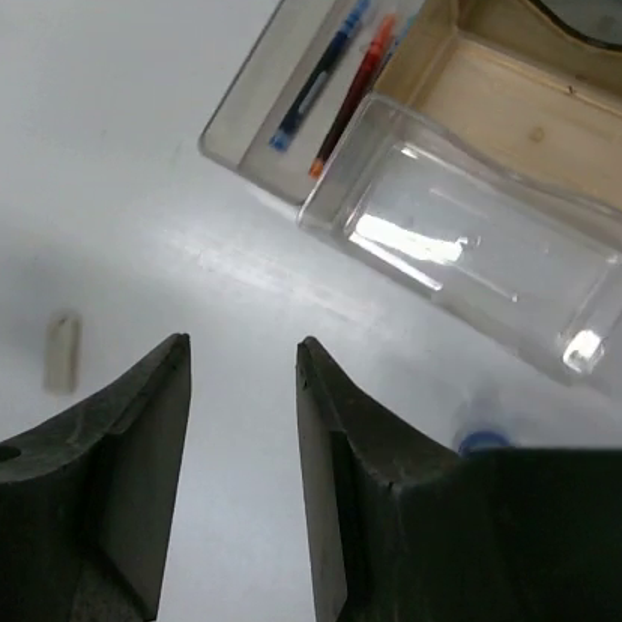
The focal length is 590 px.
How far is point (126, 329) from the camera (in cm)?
41.1
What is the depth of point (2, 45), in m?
0.474
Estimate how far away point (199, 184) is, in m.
0.407
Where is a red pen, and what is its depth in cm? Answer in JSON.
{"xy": [386, 33], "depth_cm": 37.0}
